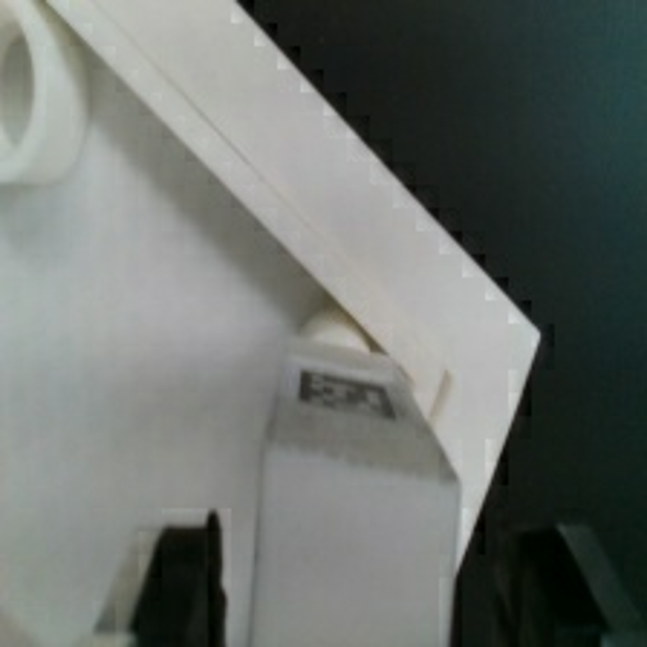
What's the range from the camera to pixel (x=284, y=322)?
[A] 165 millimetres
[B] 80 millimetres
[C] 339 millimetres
A
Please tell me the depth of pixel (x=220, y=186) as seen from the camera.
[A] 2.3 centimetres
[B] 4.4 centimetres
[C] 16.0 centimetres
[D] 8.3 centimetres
C
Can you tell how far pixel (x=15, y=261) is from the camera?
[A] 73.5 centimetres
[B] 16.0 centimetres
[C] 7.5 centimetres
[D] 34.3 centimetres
B
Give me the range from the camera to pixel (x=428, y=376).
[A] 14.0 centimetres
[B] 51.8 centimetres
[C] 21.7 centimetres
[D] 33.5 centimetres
A
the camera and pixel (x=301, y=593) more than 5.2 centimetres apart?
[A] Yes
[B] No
A
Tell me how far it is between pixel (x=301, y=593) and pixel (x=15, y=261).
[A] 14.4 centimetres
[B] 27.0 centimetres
A
